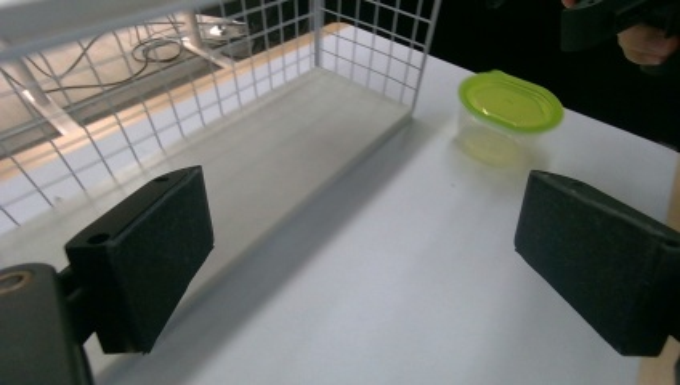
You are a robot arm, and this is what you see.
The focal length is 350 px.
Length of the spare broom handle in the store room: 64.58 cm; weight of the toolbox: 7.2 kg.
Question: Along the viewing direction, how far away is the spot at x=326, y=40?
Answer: approximately 555 millimeters

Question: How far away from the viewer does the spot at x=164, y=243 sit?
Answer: approximately 73 millimeters

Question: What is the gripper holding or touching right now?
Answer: The gripper isn't holding anything; its jaws are open and empty.

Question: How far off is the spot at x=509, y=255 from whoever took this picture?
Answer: approximately 299 millimeters

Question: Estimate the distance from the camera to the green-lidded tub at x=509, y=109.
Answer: approximately 348 millimeters

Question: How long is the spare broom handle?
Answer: 64.58 cm

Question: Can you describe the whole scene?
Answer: Two black gripper jaws reach in from the left and right over a white table. A pale shelf with grey wire-mesh sides sits on the left, and a clear container with a green lid stands near the far side of the table. Cables and a pale metal frame can be seen through the mesh, and part of a hand and some dark equipment appear at the top right.

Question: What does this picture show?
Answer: A gripper's two dark jaws are open above a white tabletop, with a clear green-lidded container and a wire-mesh rack nearby.

